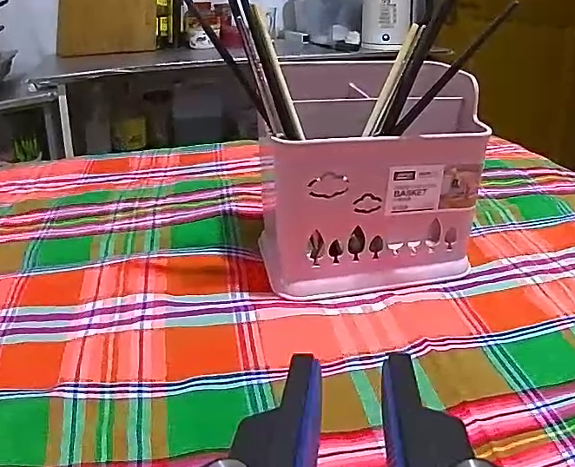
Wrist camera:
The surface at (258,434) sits 9 centimetres from the camera.
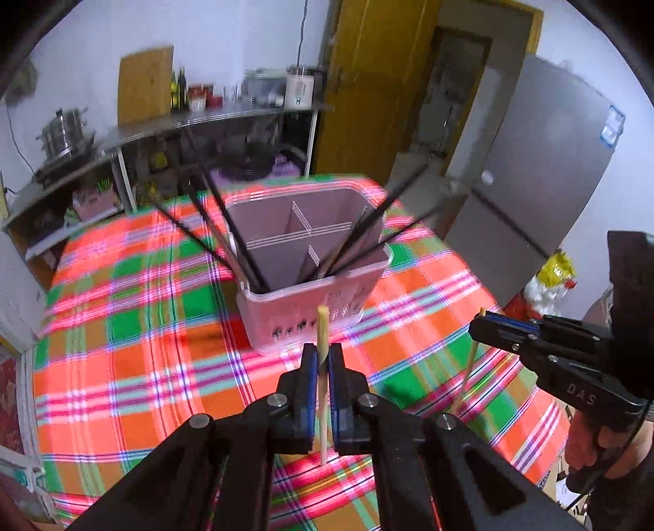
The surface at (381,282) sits 36 centimetres from the camera.
